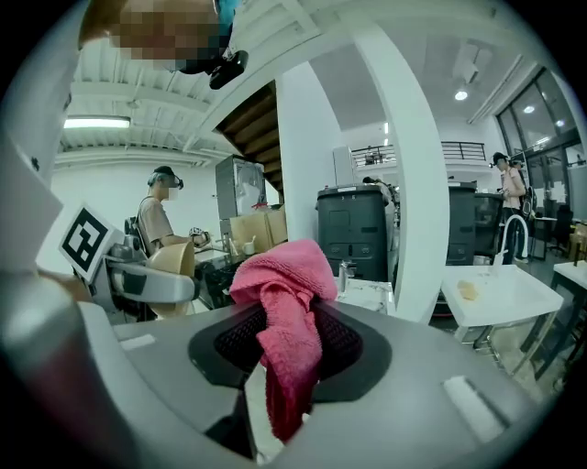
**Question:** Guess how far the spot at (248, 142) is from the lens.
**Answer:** 2.247m.

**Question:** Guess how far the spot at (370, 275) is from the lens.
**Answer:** 0.990m.

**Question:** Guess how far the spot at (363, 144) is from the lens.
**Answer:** 4.666m.

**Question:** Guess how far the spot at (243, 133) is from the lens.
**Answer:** 2.015m.

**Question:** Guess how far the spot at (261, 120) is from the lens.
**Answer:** 1.757m.

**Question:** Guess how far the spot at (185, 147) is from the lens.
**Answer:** 1.968m.

